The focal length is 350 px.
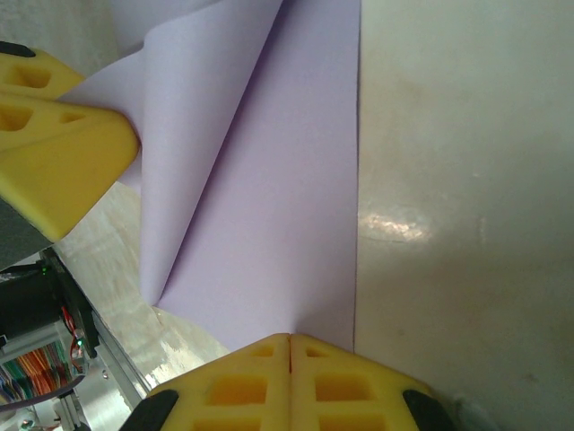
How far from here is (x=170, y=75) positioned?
0.07 metres

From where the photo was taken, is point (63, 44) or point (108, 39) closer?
point (108, 39)

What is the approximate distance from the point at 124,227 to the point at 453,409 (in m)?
0.16

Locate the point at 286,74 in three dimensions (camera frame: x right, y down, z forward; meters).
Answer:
(0.000, -0.028, 0.068)

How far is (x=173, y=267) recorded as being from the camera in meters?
0.14

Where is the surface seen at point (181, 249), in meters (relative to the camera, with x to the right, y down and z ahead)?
(-0.038, 0.011, 0.128)

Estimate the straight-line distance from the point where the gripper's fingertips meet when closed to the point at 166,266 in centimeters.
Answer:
5.7

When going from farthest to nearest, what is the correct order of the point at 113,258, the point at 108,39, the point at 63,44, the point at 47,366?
the point at 47,366
the point at 113,258
the point at 63,44
the point at 108,39

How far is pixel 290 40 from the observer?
0.212 feet

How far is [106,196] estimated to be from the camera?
18.6 cm

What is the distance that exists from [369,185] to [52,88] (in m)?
0.09

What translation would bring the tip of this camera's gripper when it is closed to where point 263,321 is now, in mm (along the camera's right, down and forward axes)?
(-7, -6, 8)

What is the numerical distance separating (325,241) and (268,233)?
0.02 metres

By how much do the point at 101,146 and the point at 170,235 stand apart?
0.03m

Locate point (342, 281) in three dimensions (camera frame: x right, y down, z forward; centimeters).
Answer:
(1.1, 1.3, 7.3)

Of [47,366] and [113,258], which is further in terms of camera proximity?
[47,366]

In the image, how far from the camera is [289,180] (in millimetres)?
76

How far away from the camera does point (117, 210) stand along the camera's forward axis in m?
0.18

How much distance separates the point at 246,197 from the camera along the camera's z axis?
0.292ft

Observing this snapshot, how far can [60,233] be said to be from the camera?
100 mm

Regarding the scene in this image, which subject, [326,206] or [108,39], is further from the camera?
[108,39]

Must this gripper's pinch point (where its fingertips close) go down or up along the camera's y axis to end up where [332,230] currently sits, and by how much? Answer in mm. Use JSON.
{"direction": "up", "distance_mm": 33}

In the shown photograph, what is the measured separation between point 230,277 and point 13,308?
0.37m

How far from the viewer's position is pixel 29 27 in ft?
0.69

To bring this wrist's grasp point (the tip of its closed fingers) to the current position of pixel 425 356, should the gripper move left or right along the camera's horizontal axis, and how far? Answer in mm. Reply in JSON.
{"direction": "right", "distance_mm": 24}

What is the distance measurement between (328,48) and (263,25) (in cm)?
1.2

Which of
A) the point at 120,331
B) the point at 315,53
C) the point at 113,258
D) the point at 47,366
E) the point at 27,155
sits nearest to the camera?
the point at 315,53
